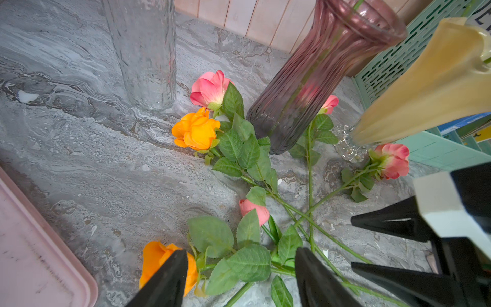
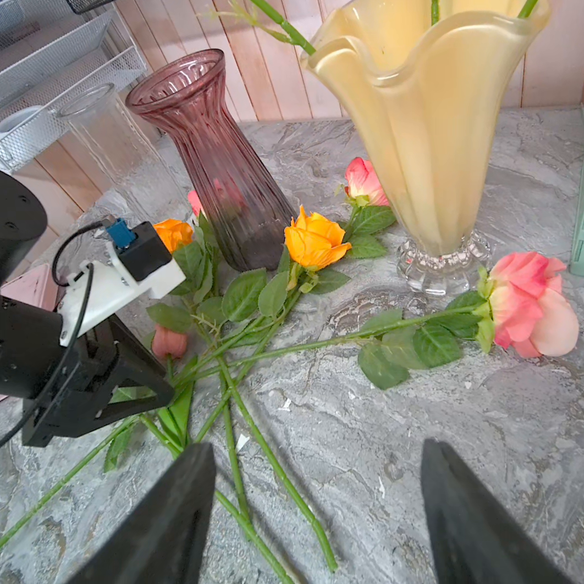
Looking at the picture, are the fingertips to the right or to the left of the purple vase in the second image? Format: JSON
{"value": "right"}
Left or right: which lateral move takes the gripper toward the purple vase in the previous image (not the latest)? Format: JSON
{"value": "right"}
